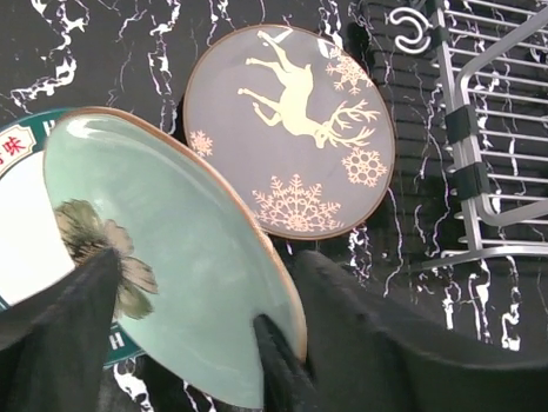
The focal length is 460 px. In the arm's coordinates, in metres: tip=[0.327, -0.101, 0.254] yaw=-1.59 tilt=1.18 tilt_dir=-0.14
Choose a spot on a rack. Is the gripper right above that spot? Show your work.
Rack: pixel (510, 34)
Spot straight below the gripper: (129, 310)
Gap right in the picture ≈ 0.284 m
Gap up in the picture ≈ 0.221 m
Picture right, in the arm's axes = (cos(yaw), sin(yaw)) = (cos(-1.59), sin(-1.59)) = (-0.019, -1.000)
Picture up, in the arm's axes = (-sin(yaw), cos(yaw)) = (1.000, -0.019)
Move = gap right × picture right + gap up × picture up = 0.284 × (-0.019, -1.000) + 0.221 × (1.000, -0.019) = (0.216, -0.288) m
Target = tip + move = (0.327, -0.101) + (0.216, -0.288) = (0.543, -0.389) m
Distance to move = √(0.216² + (-0.288)²) = 0.360 m
Lined up (within 0.02 m)? 0.360 ≥ 0.02, so no
